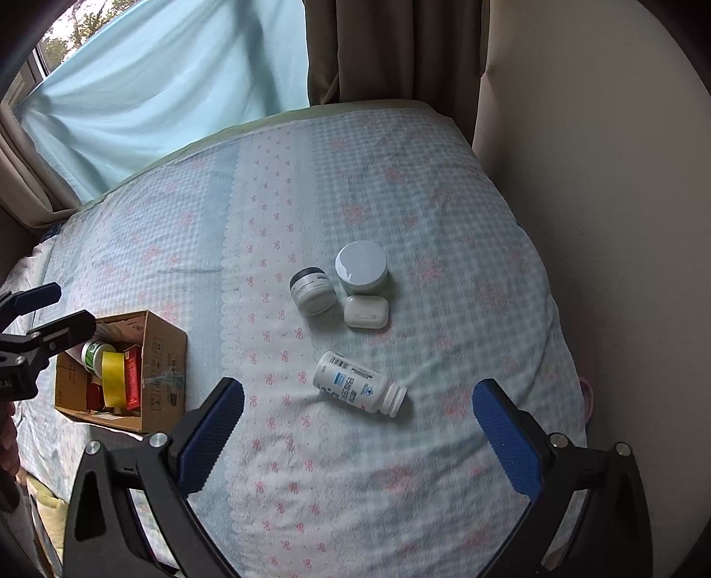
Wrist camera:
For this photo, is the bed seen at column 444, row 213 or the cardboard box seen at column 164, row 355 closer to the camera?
The cardboard box

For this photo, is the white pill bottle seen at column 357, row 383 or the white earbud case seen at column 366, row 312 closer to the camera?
The white pill bottle

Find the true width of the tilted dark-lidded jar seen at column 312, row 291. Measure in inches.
2.1 in

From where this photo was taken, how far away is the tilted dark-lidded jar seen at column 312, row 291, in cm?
33.5 cm

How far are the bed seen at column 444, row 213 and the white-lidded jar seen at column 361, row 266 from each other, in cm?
18.5 cm

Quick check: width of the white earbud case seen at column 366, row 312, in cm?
6.0 cm

